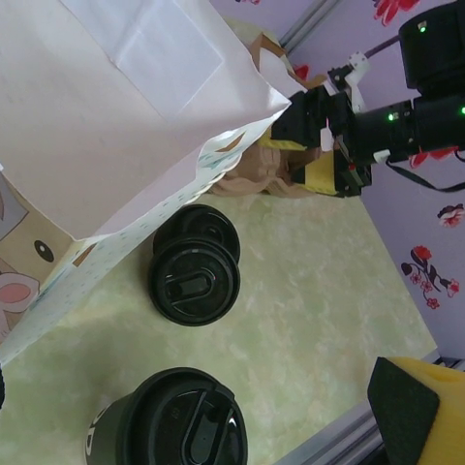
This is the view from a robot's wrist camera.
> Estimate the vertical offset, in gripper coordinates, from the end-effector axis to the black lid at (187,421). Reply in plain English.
The gripper's vertical error to the black lid at (187,421), expressed in its own frame, is 5.2 in down.
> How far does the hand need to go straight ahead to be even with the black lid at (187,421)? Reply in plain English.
The approach depth from the fingertips to the black lid at (187,421) is about 2.8 in.
